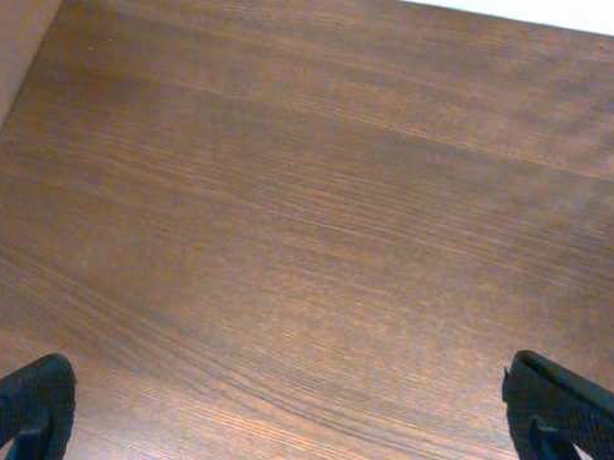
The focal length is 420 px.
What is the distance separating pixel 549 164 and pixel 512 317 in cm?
14.4

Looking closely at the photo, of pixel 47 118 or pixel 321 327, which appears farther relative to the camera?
pixel 47 118

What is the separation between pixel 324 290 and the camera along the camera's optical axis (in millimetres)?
367

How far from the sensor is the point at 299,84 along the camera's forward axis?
16.55 inches

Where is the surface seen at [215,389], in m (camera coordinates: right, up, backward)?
(-0.079, -0.137, -0.355)

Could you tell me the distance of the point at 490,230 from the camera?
0.366m

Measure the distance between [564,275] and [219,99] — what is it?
362mm

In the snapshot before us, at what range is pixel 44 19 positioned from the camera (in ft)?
1.530

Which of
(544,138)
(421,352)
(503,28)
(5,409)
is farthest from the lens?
(503,28)

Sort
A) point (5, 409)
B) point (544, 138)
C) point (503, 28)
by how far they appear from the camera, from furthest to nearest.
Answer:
1. point (503, 28)
2. point (544, 138)
3. point (5, 409)

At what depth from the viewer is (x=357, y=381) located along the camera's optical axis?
13.61 inches

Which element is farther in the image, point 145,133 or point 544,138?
point 145,133

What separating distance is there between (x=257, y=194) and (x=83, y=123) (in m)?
0.209

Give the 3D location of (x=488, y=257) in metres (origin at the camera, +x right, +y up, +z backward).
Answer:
(0.157, -0.024, -0.360)

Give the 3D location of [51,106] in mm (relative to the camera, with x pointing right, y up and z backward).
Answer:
(-276, 134, -445)

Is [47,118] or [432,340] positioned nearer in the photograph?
[432,340]

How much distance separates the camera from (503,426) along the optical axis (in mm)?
86

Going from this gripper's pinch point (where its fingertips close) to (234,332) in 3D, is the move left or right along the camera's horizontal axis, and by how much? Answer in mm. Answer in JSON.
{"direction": "left", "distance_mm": 62}

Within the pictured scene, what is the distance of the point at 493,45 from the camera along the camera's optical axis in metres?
0.411

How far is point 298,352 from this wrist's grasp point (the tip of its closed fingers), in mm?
270

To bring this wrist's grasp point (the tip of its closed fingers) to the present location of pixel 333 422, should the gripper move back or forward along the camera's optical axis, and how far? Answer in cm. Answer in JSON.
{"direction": "forward", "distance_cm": 24.4}

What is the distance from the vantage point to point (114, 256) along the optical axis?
1.294 feet

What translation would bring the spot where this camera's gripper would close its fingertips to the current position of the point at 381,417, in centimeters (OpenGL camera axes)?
(6.2, -11.9, -24.2)

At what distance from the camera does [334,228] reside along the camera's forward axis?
38.0 centimetres

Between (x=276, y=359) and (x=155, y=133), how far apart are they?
0.256m

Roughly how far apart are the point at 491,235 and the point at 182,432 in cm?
31.6

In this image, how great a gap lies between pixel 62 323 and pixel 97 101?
0.232m
